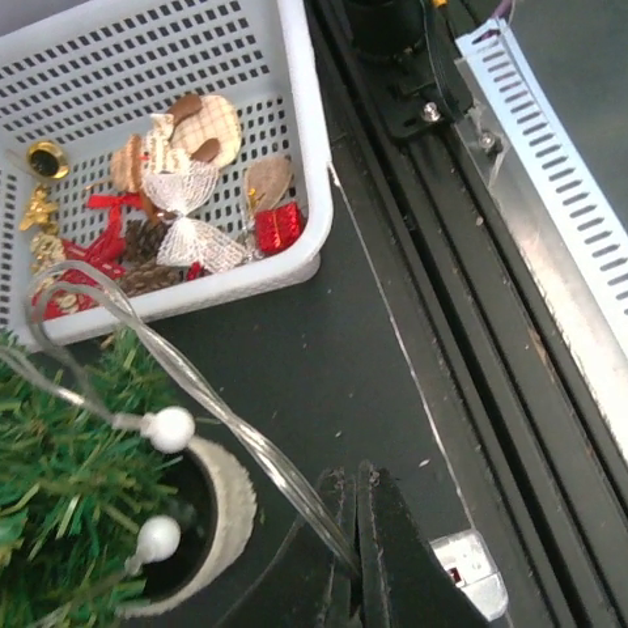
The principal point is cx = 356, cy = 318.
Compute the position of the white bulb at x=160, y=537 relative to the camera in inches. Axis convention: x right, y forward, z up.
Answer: (-2.9, 7.6, -3.3)
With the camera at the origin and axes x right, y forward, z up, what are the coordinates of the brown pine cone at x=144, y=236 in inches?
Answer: (-6.6, 15.8, 2.5)
